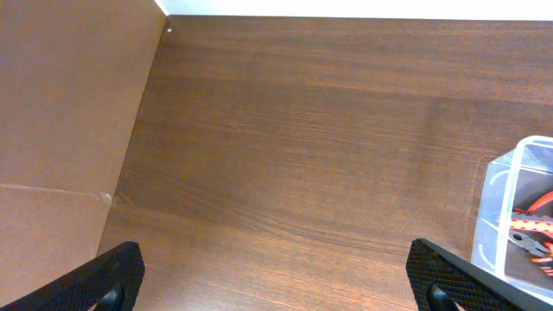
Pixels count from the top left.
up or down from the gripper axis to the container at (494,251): down
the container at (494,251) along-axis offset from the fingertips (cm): 17
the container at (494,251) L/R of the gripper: right
